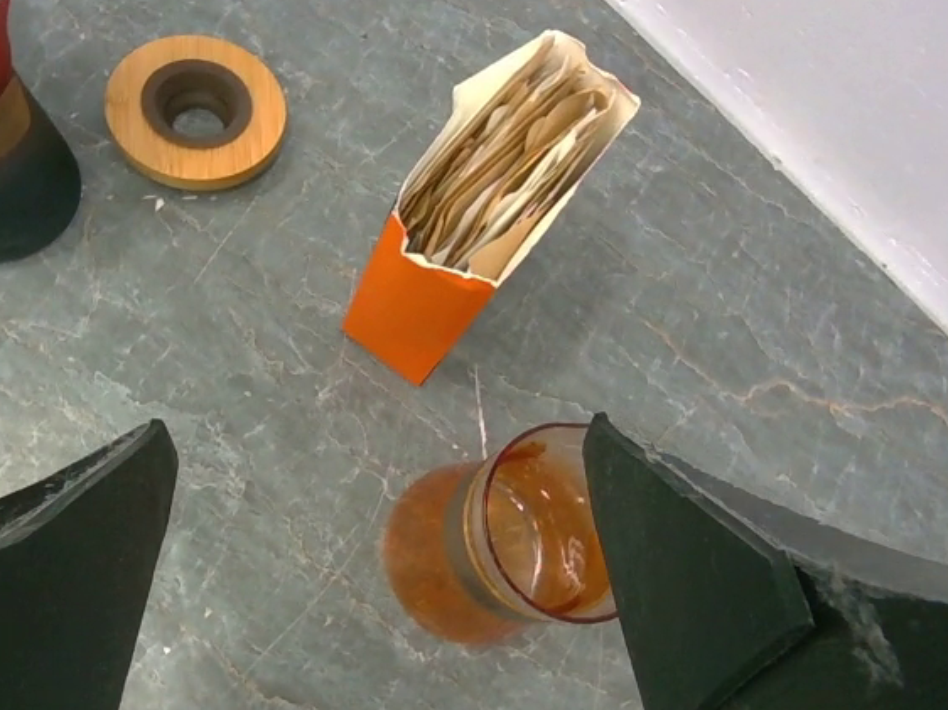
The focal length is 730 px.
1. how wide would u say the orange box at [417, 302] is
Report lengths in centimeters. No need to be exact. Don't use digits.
Six centimetres.
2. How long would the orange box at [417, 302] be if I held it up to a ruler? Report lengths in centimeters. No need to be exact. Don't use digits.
Eighteen centimetres.
